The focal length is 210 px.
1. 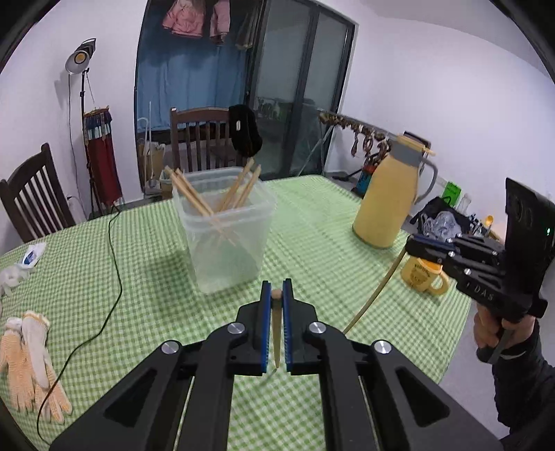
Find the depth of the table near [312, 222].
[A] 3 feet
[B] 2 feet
B
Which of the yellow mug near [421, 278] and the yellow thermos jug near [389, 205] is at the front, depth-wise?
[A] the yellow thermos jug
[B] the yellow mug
B
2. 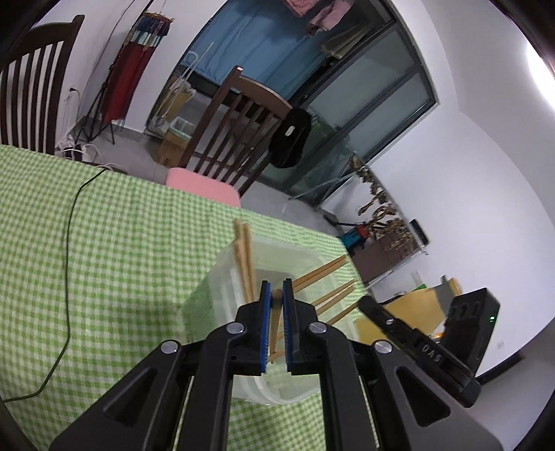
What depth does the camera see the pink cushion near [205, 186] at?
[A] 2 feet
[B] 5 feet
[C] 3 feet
C
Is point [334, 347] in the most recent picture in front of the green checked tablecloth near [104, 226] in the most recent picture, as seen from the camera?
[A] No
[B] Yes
B
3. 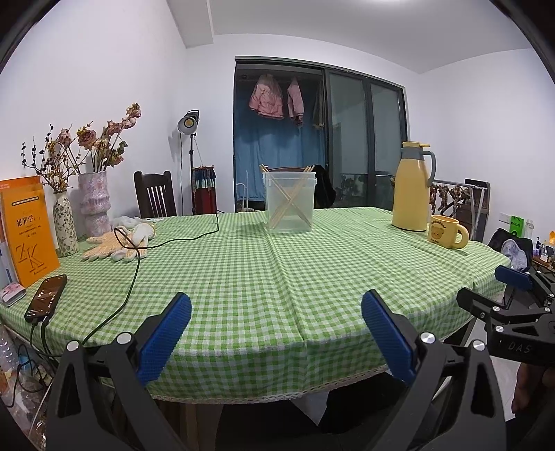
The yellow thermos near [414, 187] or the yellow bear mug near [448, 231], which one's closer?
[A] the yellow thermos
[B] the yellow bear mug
B
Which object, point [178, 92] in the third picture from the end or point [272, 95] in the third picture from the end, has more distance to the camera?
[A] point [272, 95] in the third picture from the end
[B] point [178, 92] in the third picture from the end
B
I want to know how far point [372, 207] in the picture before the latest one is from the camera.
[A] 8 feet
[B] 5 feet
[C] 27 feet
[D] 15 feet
A
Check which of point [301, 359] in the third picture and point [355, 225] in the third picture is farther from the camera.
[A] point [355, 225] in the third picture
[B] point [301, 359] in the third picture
A
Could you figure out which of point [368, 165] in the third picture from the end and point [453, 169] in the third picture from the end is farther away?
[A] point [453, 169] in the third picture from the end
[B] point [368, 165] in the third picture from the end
B
